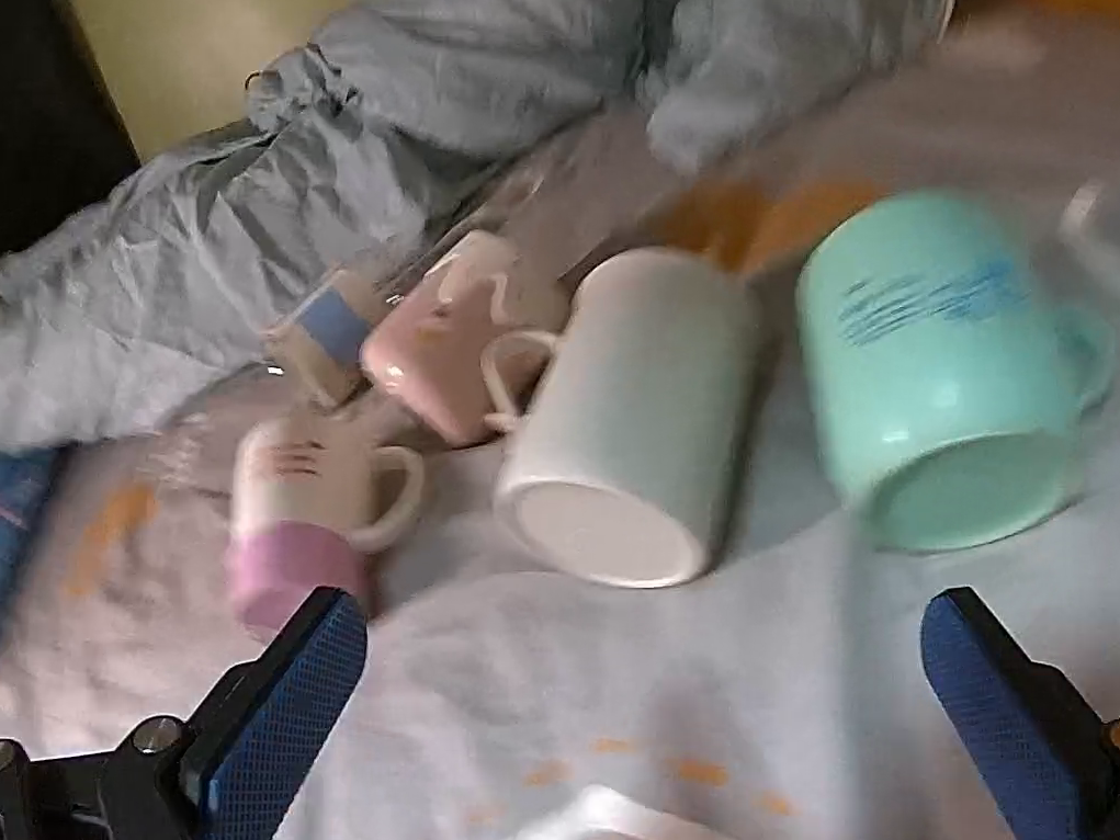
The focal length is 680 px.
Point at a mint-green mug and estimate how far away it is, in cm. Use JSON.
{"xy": [952, 383], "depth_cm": 16.7}
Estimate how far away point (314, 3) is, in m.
0.737
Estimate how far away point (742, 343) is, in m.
0.267
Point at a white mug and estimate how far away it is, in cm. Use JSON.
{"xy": [623, 446], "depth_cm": 21.2}
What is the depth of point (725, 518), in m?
0.252
